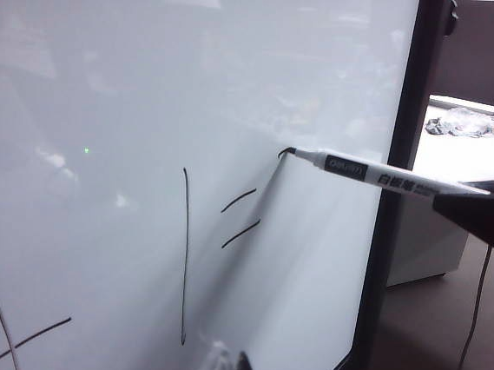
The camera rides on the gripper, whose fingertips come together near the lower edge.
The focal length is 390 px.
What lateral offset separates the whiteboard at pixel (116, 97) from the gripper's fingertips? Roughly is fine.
Left by 59 millimetres
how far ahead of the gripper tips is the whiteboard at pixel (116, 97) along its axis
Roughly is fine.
112 millimetres
